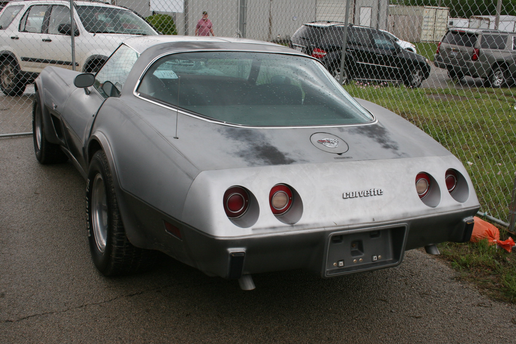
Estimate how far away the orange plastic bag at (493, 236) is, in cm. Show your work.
Edges: (472, 232), (515, 245)
Real size ≈ 35.4 cm
Apparent size = sqrt((515 - 472)^2 + (245 - 232)^2) = 45 px
Focal length ≈ 460 px
Distance = focal length * real size / apparent size = 460 * 35.4 / 45 = 361.9 cm
